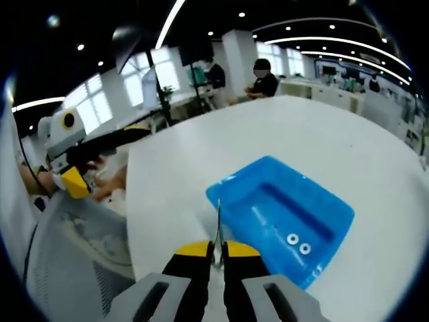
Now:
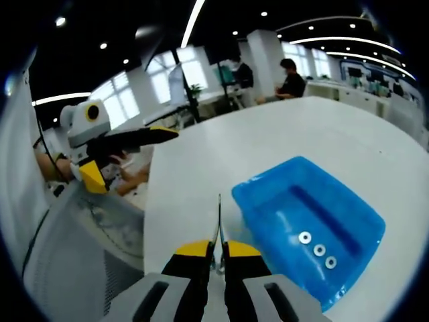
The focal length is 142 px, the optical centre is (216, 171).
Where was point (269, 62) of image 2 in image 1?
[242, 62]
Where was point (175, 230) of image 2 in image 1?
[157, 233]
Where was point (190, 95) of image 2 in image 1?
[162, 97]
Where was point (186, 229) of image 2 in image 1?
[167, 231]
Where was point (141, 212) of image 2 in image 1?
[121, 218]
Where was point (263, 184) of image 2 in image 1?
[236, 184]
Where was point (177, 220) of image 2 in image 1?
[158, 223]
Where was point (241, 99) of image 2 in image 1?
[213, 100]
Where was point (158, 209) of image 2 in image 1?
[139, 214]
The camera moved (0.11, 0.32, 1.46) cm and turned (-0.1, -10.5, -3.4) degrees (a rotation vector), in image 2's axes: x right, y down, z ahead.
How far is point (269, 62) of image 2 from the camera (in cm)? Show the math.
Match in image 1: (242, 62)
Lens distortion: too large to triangulate
Estimated depth ≈ 260.2 cm
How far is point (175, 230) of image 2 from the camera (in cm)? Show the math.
Match in image 1: (157, 233)
Lens distortion: too large to triangulate
Estimated depth ≈ 20.8 cm
